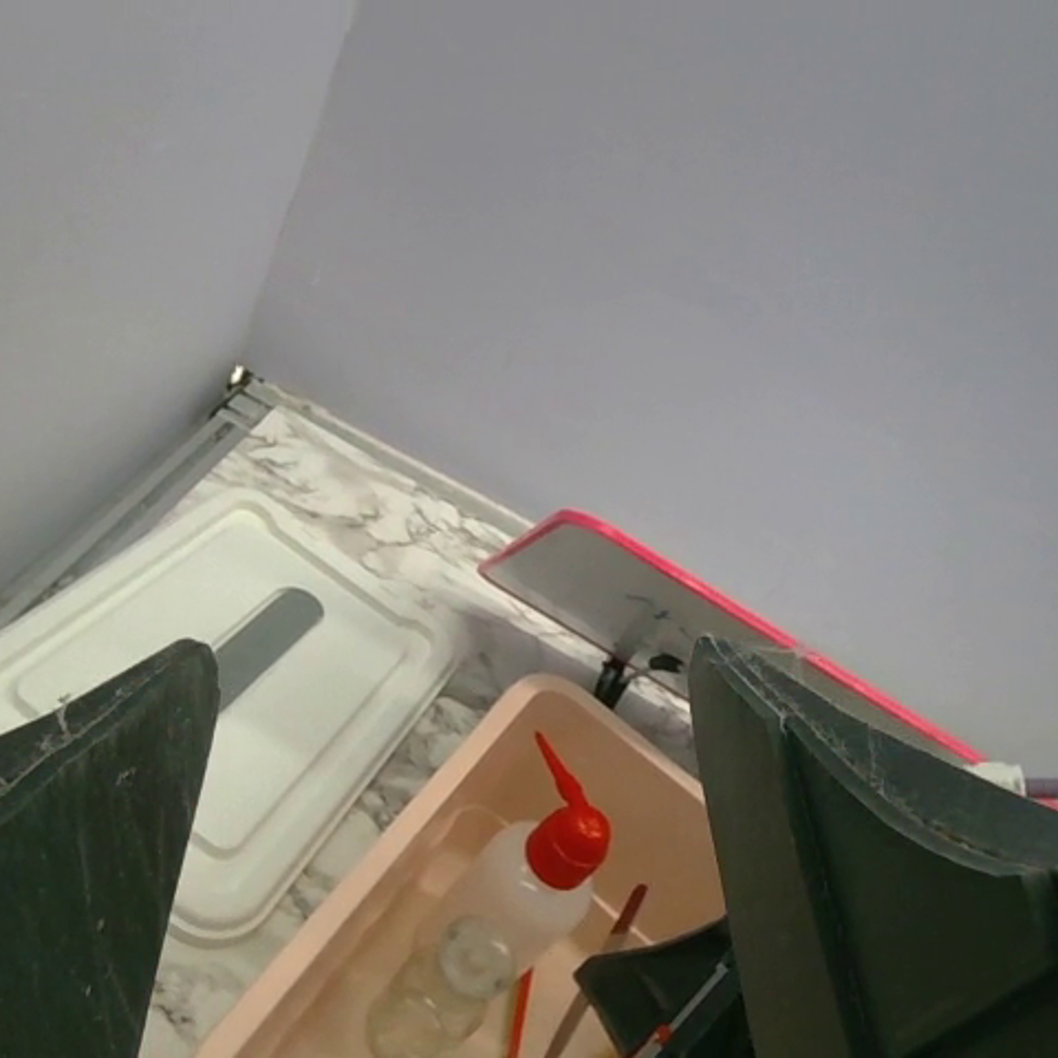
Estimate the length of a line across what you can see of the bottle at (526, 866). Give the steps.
Real size ~ 5.7 cm
Edges: (487, 843), (589, 904)
Size in pixels = sqrt((589 - 487)**2 + (904 - 843)**2) = 119 px
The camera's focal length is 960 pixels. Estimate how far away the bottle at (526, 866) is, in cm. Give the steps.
Depth = focal length * real size / size in pixels = 960 * 5.7 / 119 = 46.0 cm
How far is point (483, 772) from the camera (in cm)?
49.7
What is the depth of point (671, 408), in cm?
77.5
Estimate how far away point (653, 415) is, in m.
0.782
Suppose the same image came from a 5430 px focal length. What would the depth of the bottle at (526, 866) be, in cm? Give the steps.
Depth = focal length * real size / size in pixels = 5430 * 5.7 / 119 = 260.1 cm
